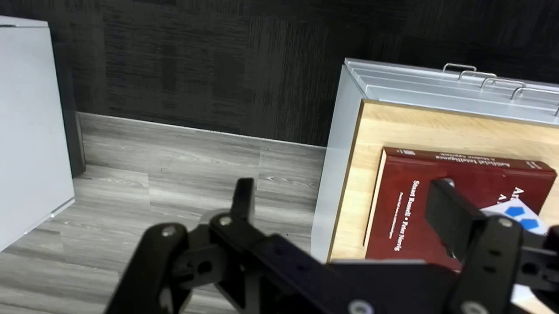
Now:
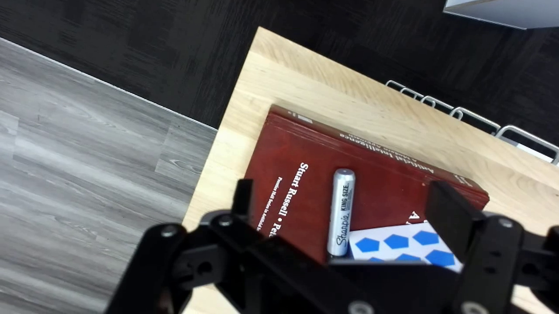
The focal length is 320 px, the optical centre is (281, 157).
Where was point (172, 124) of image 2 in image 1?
[262, 149]
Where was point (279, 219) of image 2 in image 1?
[406, 218]
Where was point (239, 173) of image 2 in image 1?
[368, 193]
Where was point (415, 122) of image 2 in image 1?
[487, 133]
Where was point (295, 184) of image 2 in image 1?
[412, 194]
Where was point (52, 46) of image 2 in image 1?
[159, 113]
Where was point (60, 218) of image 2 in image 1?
hidden
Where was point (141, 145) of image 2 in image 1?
[241, 171]
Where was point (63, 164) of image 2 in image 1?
[187, 201]
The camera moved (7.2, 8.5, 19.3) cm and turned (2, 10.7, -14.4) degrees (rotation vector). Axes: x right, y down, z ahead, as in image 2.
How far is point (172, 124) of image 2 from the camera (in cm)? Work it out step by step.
Same point in image 1: (262, 149)
Lens distortion: small
With the camera's turn undone = (262, 149) rotated by (-2, -10.7, 14.4) degrees = (203, 148)
Parallax in x = 203 - 172 = 31 px
Pixels from centre = 203 - 281 = -78 px
Depth = (focal length * move right - pixels from centre * move ahead) / parallax = (320 * 7.2 - (-78) * 19.3) / 31 = (2304 - (-1505.4)) / 31 = 3809.4 / 31 = 122.9 cm
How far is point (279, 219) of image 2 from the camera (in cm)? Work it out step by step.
Same point in image 1: (406, 218)
Lens distortion: small
With the camera's turn undone = (406, 218) rotated by (-2, -10.7, 14.4) degrees = (323, 247)
Parallax in x = 323 - 279 = 44 px
Pixels from centre = 323 - 281 = 42 px
Depth = (focal length * move right - pixels from centre * move ahead) / parallax = (320 * 7.2 - 42 * 19.3) / 44 = (2304 - 810.6) / 44 = 1493.4 / 44 = 33.9 cm
